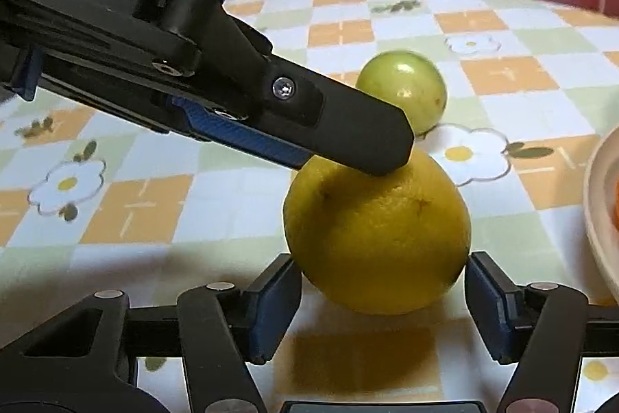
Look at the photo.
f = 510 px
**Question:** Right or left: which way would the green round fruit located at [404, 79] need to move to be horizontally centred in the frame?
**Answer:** Left.

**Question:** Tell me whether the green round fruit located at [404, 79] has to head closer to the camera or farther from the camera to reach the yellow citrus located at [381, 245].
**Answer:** Closer.

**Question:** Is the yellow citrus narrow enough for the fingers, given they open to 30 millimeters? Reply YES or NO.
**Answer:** NO.

